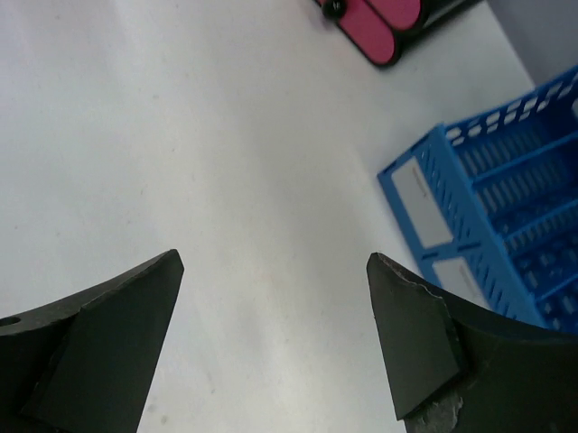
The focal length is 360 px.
Could you check if pixel x=242, y=202 is closer to the camera than 200 millimetres? Return a boolean.
Answer:
false
Could you check if pixel x=176, y=378 is closer to the camera than 500 millimetres? Return a boolean.
Answer:
true
Could you check if pixel x=321, y=247 is closer to the camera than 500 millimetres? Return a boolean.
Answer:
true
Could you check if pixel x=226, y=41 is closer to the camera than 200 millimetres? Return a boolean.
Answer:
false
